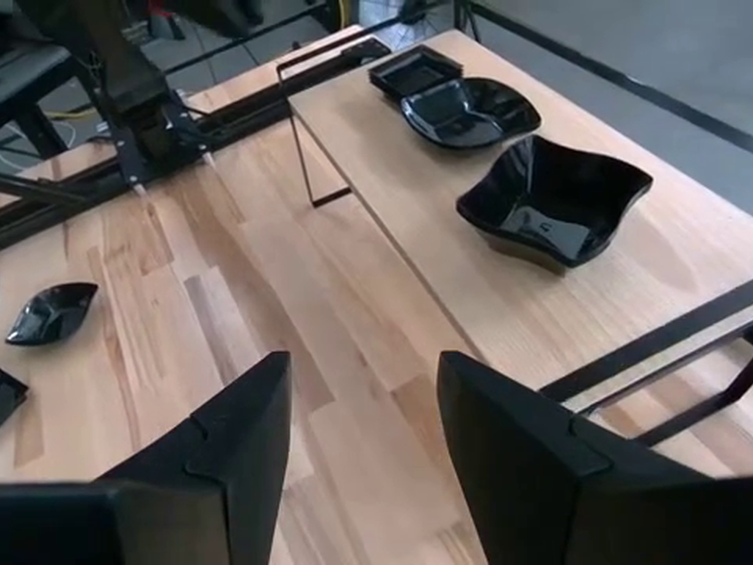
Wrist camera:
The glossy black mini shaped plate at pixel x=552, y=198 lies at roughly 34 cm from the camera.
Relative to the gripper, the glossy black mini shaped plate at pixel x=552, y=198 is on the right.
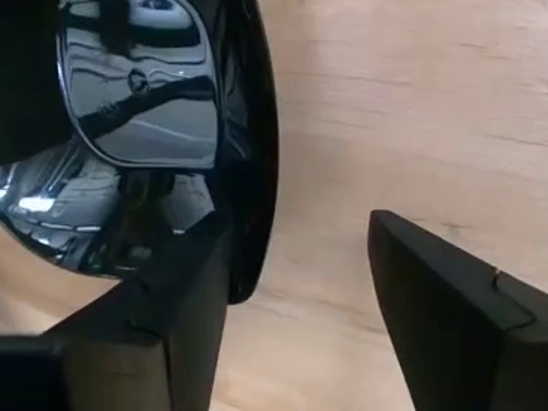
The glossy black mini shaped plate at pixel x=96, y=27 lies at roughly 11 cm from the camera.
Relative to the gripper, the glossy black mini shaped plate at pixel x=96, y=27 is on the left.
